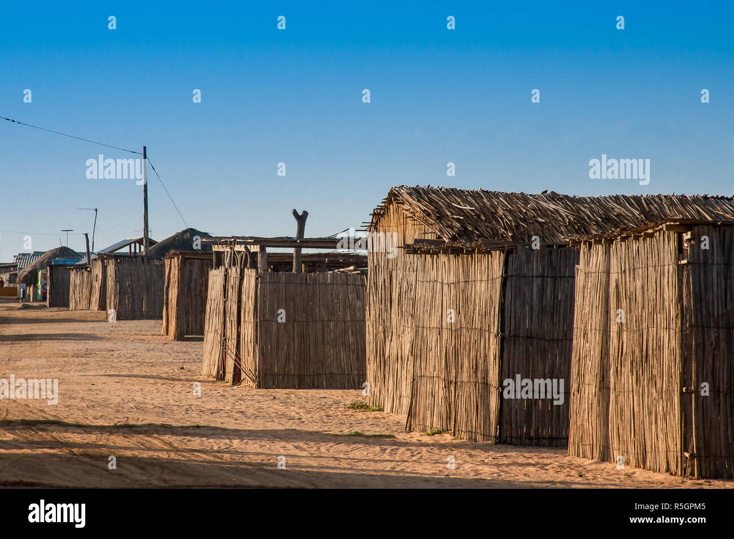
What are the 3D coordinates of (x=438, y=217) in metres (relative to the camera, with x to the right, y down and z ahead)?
(1.09, -0.79, 10.48)

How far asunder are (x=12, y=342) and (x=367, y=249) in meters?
13.8

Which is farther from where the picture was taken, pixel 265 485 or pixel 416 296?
pixel 416 296

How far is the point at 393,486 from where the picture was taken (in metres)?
5.77

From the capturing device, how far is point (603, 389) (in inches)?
250

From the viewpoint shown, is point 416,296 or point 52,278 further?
point 52,278

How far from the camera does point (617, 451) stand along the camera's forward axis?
243 inches

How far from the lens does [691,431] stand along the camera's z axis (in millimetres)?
5445

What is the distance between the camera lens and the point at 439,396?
8359mm

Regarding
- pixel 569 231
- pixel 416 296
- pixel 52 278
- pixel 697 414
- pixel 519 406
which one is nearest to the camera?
pixel 697 414

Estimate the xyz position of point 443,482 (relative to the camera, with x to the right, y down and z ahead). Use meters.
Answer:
(0.65, 1.82, 5.93)

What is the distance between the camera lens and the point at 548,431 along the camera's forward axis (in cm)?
748

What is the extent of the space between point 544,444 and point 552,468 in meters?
1.08

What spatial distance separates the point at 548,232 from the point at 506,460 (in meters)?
5.00

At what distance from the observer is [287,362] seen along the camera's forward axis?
40.5 ft

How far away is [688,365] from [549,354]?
2084mm

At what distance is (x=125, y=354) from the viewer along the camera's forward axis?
16.8 m

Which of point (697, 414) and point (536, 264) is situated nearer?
point (697, 414)

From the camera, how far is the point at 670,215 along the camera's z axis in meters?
12.2

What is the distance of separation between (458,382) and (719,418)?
315 centimetres

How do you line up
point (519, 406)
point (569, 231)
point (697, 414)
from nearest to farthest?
point (697, 414) < point (519, 406) < point (569, 231)

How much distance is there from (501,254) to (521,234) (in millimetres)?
3345

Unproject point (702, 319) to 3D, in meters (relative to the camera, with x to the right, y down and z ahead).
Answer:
(2.64, 0.40, 5.47)
